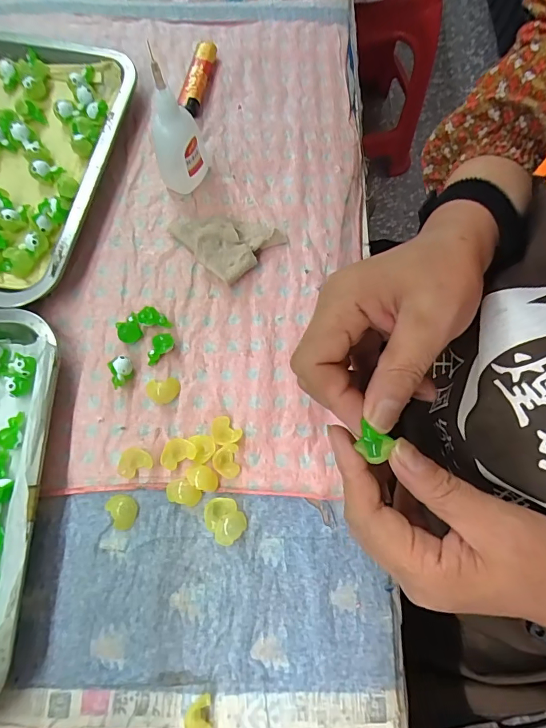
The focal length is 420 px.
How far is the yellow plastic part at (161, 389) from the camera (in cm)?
31.1
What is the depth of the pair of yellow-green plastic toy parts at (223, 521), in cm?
28.1
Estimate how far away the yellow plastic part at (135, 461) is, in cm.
29.3
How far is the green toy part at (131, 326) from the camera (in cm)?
32.5
